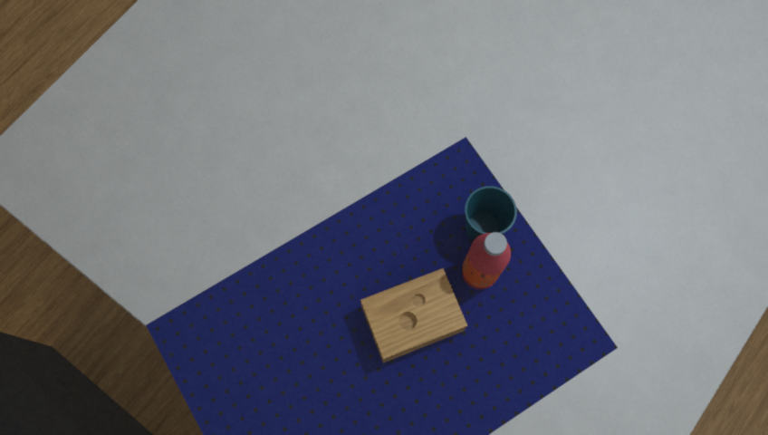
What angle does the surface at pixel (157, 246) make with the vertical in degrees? 90 deg
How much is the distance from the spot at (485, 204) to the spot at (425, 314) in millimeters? 206 mm
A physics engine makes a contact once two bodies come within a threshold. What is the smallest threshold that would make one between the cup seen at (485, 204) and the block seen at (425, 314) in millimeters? 72 mm
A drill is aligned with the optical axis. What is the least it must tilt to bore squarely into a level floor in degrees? 18 deg
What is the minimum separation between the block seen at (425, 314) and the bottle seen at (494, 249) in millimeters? 32 mm
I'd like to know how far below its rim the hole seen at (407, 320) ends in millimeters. 12 mm
